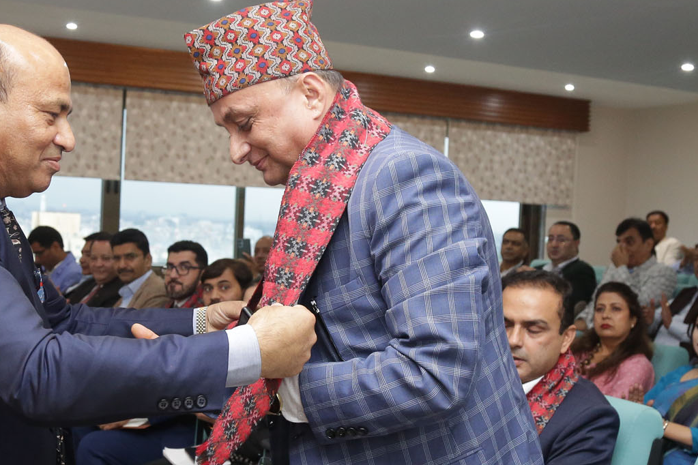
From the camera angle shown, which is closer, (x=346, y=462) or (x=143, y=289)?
(x=346, y=462)

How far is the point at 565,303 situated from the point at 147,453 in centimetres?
168

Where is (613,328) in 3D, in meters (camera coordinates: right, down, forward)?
(1.00, 0.37, 3.54)

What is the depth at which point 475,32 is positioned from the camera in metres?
5.59

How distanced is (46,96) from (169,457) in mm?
2003

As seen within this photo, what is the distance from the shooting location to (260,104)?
1.25 metres

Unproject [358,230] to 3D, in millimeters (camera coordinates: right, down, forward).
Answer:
(11, -3, 1160)

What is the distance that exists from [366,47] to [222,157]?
179 cm

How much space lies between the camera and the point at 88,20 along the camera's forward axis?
7.16 m

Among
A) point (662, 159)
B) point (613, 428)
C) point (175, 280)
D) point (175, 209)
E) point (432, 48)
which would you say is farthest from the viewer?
point (662, 159)

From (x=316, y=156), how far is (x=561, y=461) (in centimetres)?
124

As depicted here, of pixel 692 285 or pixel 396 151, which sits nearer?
pixel 396 151

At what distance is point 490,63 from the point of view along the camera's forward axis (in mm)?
8156

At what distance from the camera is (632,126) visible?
11188mm

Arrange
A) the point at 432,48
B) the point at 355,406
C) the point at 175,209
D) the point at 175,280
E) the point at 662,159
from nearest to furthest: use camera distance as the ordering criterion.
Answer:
the point at 355,406
the point at 175,280
the point at 432,48
the point at 175,209
the point at 662,159

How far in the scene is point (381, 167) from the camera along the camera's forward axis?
117 cm

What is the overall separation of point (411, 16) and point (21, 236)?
4273 mm

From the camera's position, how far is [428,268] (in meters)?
1.10

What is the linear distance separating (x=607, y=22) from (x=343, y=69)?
403 centimetres

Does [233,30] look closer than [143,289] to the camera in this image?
Yes

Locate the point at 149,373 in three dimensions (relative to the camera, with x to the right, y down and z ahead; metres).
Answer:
(-0.22, 0.15, 0.99)

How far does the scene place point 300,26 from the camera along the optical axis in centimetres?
128

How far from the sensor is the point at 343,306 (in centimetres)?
117
